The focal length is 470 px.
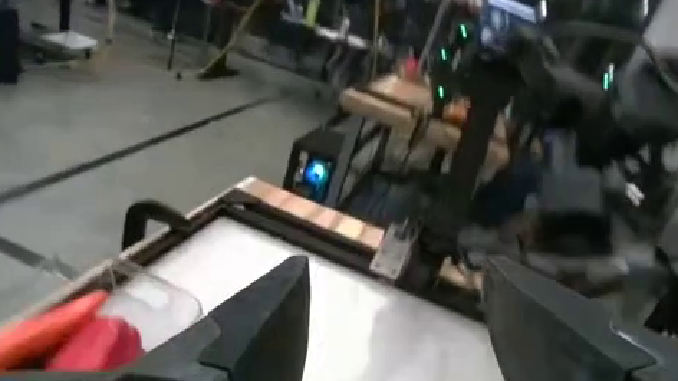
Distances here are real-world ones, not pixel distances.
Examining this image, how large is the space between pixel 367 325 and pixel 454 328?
15.3cm

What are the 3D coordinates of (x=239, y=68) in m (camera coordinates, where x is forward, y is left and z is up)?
(4.831, 1.021, 1.253)

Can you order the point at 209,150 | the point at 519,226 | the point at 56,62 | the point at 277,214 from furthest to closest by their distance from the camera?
the point at 56,62 > the point at 209,150 > the point at 277,214 > the point at 519,226

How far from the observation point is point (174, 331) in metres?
0.556

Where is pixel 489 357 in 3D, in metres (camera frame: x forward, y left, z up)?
(0.679, -0.223, -0.248)

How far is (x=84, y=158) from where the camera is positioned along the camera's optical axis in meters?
2.486

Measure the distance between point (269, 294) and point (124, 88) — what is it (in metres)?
3.913

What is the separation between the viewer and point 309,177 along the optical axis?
2340 millimetres

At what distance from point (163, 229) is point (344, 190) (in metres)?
1.671

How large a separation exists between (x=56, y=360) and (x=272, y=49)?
14.537 feet

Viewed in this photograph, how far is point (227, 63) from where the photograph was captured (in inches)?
184.49

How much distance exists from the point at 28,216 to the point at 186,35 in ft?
9.642

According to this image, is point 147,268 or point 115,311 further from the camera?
point 147,268

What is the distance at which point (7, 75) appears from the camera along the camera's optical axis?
297.5 centimetres

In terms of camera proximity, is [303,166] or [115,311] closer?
[115,311]

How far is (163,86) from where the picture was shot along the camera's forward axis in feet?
12.527

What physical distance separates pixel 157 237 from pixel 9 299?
47.89 inches

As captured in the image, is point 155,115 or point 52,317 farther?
point 155,115

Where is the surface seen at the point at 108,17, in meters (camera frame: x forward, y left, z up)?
(4.492, 2.189, 1.638)

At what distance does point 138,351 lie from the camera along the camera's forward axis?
438mm

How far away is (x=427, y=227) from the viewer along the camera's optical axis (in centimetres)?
75.5

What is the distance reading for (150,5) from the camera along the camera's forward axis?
440.8 centimetres

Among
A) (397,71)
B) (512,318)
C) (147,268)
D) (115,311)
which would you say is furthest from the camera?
(397,71)
